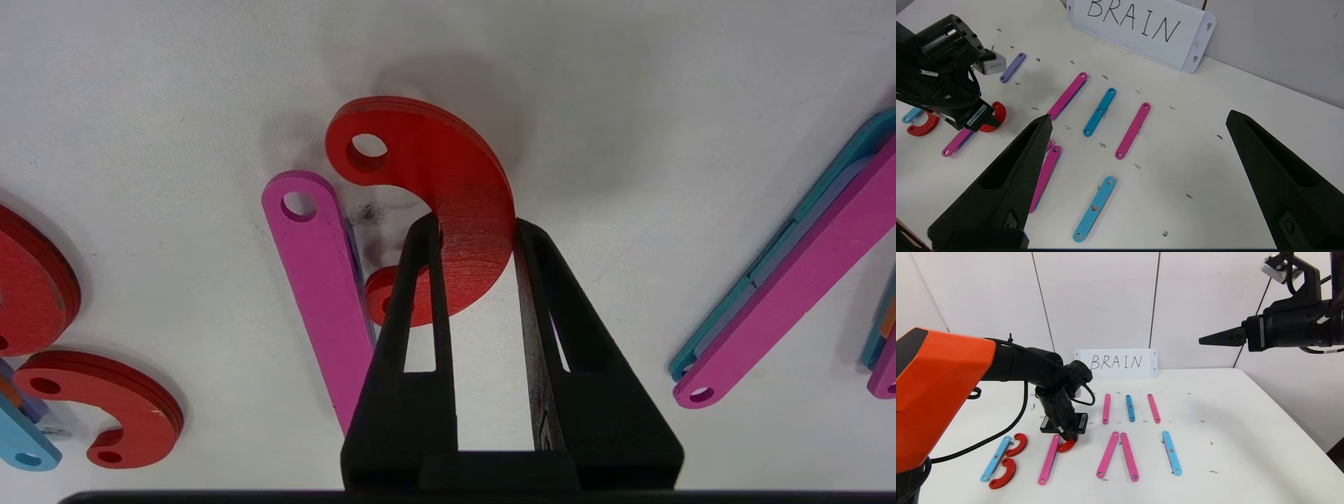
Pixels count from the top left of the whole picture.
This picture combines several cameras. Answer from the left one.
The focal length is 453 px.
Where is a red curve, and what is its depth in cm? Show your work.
Location: (448, 203)
Edges: (365, 98), (501, 272)
Apparent size = √((501 − 365)² + (272 − 98)²) = 221 px
Real size ≈ 5.9 cm
Depth = focal length × real size / apparent size = 453 × 5.9 / 221 = 12.1 cm
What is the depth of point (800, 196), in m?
0.138
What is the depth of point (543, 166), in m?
0.129
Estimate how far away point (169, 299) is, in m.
0.153
